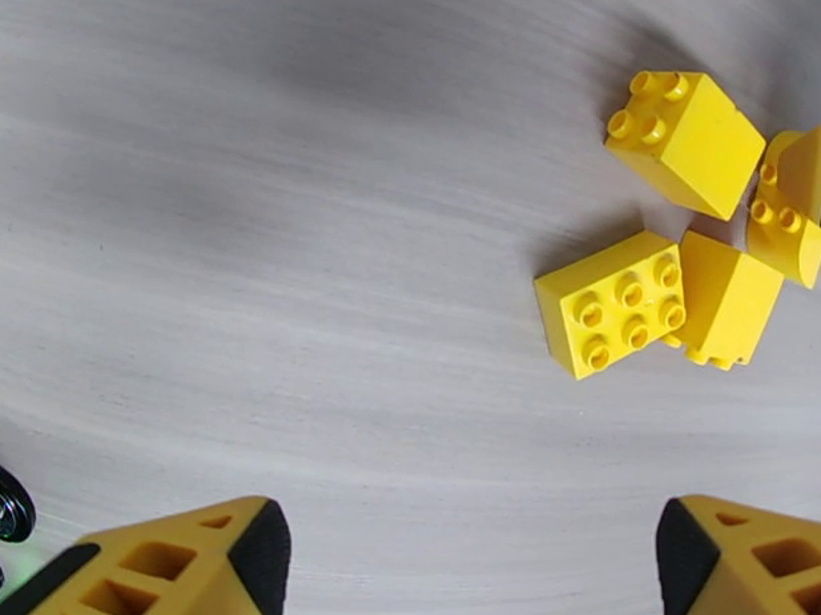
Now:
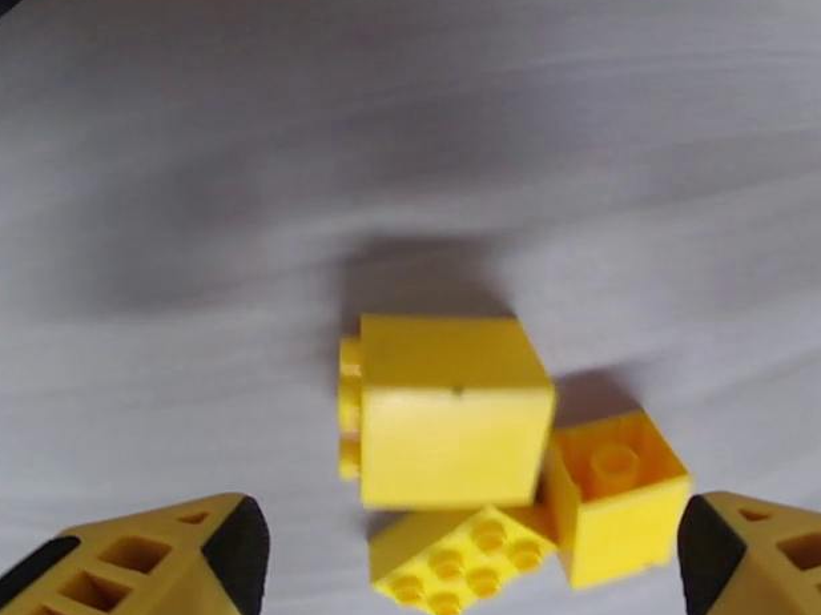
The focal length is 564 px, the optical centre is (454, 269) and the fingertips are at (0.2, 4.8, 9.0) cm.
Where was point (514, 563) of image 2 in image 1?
[660, 319]
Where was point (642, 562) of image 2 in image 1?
[736, 357]
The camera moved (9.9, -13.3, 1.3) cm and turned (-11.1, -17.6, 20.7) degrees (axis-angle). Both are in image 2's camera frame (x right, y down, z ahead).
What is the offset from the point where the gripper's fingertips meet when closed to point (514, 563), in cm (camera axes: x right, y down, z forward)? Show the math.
Match in image 1: (660, 319)
Lens distortion: too large to triangulate
Estimated depth ≈ 13.8 cm
Right of the camera ≈ 1.6 cm
Down from the camera ≈ 8.1 cm
Offset = (right, down, depth) - fingertips = (1.6, 8.1, 13.8) - (0.2, 4.8, 9.0) = (1.4, 3.3, 4.8) cm
Would closing now pinch that exact spot? no
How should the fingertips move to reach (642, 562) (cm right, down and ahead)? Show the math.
Match in image 1: (736, 357)
Lens distortion: too large to triangulate
Estimated depth ≈ 13.5 cm
Right of the camera ≈ 5.3 cm
Down from the camera ≈ 8.3 cm
Offset = (right, down, depth) - fingertips = (5.3, 8.3, 13.5) - (0.2, 4.8, 9.0) = (5.1, 3.5, 4.5) cm
Would closing now pinch that exact spot? no
